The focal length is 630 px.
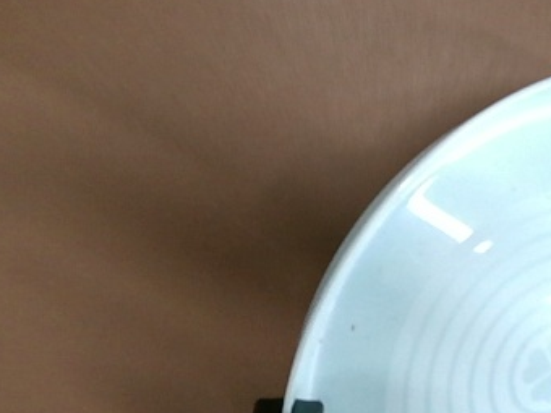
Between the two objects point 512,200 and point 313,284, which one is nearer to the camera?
point 512,200

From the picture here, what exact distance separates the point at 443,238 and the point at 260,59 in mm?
96

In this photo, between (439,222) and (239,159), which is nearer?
(439,222)

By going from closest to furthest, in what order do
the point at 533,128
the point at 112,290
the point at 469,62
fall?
the point at 533,128 < the point at 469,62 < the point at 112,290

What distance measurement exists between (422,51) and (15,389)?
19.0 cm

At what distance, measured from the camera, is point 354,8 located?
209 millimetres

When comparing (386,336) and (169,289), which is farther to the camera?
(169,289)

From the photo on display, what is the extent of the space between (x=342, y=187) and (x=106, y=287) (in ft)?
0.301

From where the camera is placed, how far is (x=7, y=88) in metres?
0.223

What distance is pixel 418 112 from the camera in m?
0.212

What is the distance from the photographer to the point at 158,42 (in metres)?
0.217

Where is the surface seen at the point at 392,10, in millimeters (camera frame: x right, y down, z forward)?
(40, -66, 208)

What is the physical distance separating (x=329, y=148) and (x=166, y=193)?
5.9cm

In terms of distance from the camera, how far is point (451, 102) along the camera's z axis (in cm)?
21.0

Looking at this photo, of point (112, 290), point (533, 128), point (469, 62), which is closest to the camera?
point (533, 128)

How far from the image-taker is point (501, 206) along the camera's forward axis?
15.4cm

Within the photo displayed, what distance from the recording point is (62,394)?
0.237 metres

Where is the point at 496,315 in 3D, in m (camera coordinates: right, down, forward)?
(0.060, 0.029, 0.164)

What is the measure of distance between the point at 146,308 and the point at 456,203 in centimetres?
12.5

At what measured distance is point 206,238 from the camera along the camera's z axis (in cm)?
22.4

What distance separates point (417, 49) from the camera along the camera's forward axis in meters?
0.209

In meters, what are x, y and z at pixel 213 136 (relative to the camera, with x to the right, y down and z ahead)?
(-0.021, -0.024, 0.219)

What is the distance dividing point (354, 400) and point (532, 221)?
0.065 meters
